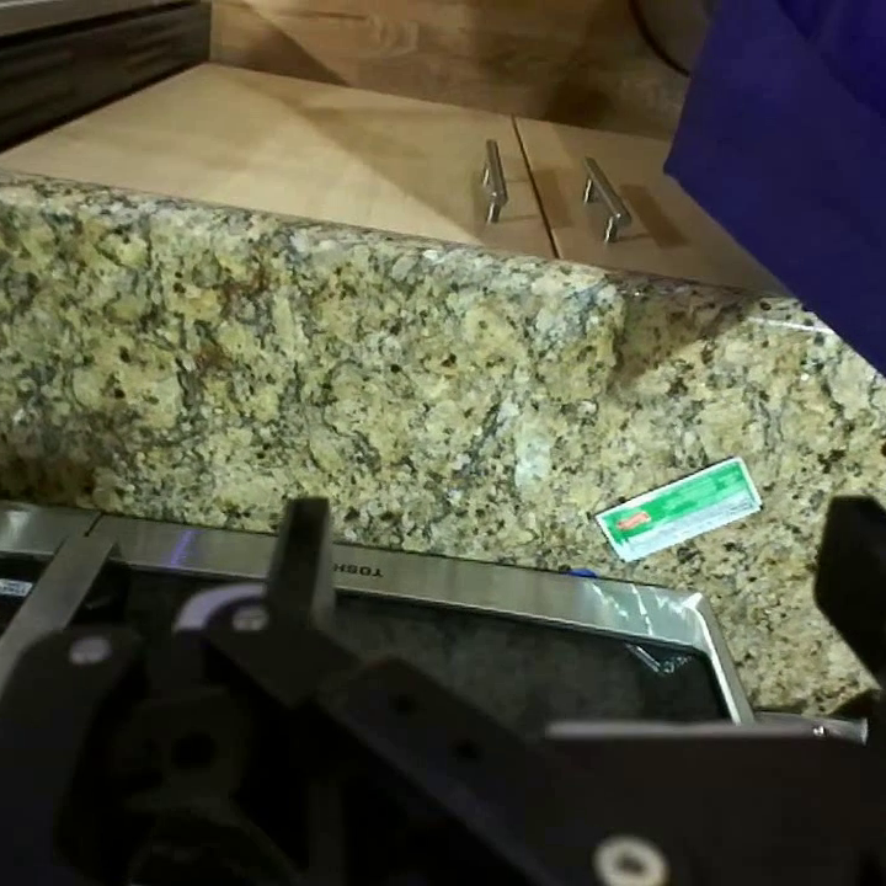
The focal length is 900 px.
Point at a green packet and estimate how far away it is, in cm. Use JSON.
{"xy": [683, 508], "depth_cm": 57.1}
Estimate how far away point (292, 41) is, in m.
1.247
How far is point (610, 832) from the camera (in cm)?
7.2
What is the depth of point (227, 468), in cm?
57.1
